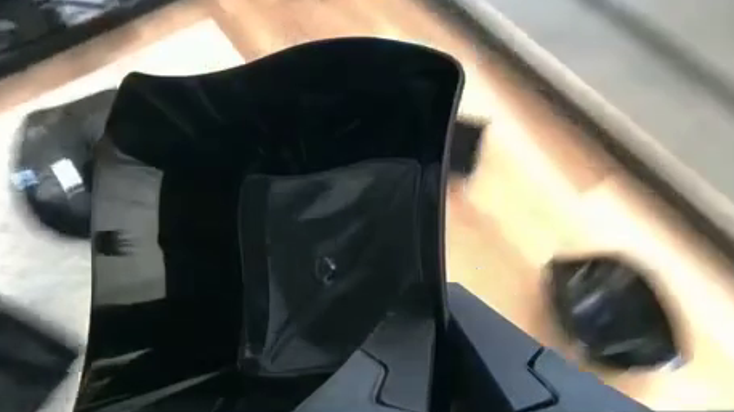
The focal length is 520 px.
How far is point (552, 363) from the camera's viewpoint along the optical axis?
2.69 inches

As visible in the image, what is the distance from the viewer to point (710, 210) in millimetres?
401

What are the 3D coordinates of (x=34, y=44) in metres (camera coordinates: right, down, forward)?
(-0.342, -0.167, 0.559)

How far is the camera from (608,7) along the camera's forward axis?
1.76m

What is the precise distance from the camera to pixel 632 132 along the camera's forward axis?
44.6 cm

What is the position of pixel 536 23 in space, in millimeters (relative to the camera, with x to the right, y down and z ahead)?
(568, -613, 1736)

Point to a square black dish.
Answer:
[271, 233]

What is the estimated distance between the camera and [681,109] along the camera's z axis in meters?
1.51

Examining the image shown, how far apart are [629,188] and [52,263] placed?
1.373 ft

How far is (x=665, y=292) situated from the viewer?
386 mm

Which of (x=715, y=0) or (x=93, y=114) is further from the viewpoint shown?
(x=715, y=0)

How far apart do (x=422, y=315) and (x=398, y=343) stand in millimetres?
13

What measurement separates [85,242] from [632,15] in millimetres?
1917

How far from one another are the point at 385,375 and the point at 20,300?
25.6 cm

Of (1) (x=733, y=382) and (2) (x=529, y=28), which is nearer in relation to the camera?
(1) (x=733, y=382)

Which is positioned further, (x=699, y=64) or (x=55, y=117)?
(x=699, y=64)

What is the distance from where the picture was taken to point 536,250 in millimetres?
414

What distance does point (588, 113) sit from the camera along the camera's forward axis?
463 mm
